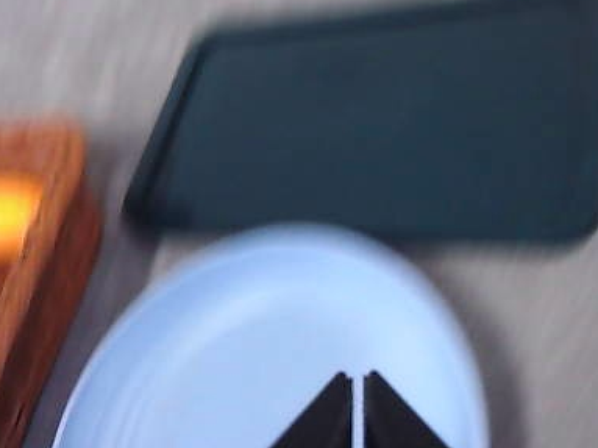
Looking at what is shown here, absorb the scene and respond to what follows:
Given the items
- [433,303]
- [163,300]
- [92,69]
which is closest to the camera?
[433,303]

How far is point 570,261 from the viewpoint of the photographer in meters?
0.291

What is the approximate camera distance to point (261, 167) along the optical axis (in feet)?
1.288

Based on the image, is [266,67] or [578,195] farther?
[266,67]

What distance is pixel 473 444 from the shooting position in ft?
0.839

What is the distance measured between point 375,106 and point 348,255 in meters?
0.100

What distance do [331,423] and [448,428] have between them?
19.1cm

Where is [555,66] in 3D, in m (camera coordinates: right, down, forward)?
(0.124, -0.077, 0.336)

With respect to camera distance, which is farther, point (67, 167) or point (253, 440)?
point (67, 167)

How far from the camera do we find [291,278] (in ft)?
1.124

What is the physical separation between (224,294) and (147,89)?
184 mm

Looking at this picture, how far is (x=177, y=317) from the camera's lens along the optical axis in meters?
0.364

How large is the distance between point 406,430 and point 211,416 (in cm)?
25.3

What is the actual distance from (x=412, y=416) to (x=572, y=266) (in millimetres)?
210

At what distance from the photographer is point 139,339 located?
358 mm

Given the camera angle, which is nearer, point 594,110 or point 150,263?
point 594,110

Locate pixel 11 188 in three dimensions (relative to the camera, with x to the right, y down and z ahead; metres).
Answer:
(-0.165, -0.021, 0.423)

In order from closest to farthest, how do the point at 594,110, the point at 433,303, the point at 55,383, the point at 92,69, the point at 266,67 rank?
the point at 433,303, the point at 594,110, the point at 55,383, the point at 266,67, the point at 92,69

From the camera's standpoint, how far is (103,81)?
1.679ft

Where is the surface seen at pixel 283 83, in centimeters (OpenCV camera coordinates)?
(-0.9, -8.3, 41.6)

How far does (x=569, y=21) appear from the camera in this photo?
0.345 m

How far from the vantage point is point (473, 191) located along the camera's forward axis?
323 millimetres
